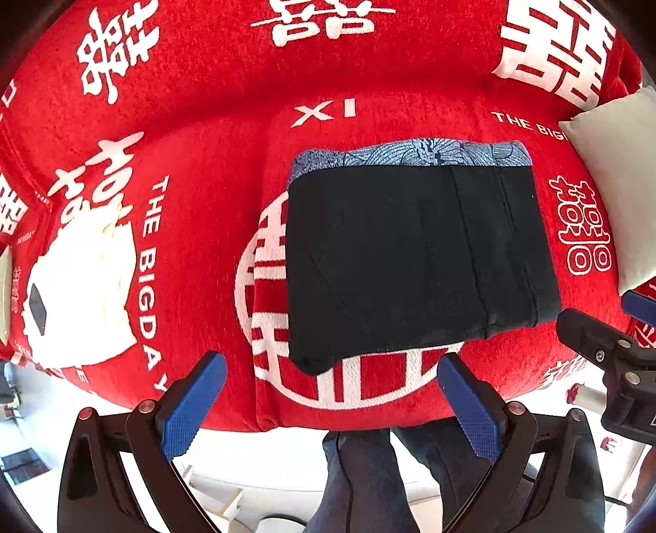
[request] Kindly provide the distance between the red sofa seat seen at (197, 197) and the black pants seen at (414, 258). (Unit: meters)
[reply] Looks like 0.28 meters.
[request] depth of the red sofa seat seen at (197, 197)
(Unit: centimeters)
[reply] Depth: 29 centimeters.
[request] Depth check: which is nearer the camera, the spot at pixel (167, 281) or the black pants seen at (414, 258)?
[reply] The black pants seen at (414, 258) is closest.
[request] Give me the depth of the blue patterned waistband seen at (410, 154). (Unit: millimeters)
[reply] I'd estimate 192 millimeters.
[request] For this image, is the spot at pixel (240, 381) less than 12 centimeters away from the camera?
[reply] no
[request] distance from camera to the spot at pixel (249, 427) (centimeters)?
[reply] 27 centimeters.
